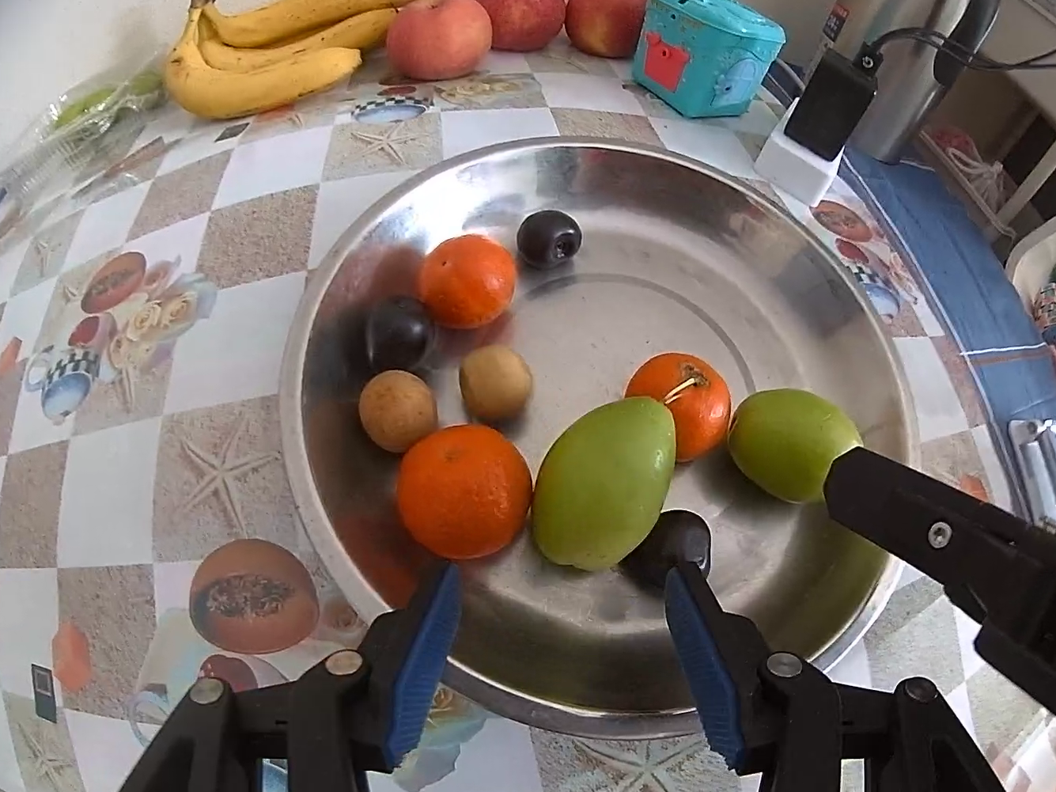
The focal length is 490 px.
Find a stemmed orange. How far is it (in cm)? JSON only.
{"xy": [689, 403], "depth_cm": 14.8}
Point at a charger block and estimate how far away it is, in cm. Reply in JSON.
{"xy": [827, 107], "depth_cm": 20.5}
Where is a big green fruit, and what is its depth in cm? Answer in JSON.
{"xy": [602, 483], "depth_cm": 13.0}
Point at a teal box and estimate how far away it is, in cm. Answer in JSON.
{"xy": [709, 63], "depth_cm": 23.1}
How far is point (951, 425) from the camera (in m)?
0.206
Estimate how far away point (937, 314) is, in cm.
24.2
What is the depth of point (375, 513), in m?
0.141
